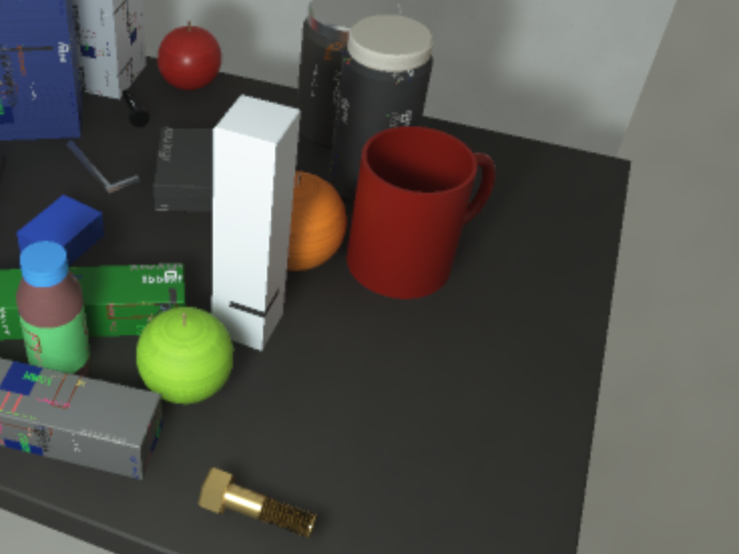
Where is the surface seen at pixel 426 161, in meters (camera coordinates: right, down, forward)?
(0.042, -0.090, 0.744)

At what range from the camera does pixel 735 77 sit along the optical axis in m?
2.256

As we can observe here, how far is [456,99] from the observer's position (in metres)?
1.150

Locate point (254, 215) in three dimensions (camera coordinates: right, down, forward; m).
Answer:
(-0.075, -0.039, 0.595)

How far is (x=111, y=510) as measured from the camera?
56.8cm

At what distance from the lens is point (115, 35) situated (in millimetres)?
842

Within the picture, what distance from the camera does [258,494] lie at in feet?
1.874

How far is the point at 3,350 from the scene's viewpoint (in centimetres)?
64.7

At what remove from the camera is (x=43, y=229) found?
0.709m

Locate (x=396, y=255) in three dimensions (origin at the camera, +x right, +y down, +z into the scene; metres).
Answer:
(0.018, -0.016, 0.709)

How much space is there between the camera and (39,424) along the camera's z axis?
56.3cm

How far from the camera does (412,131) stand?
726 mm
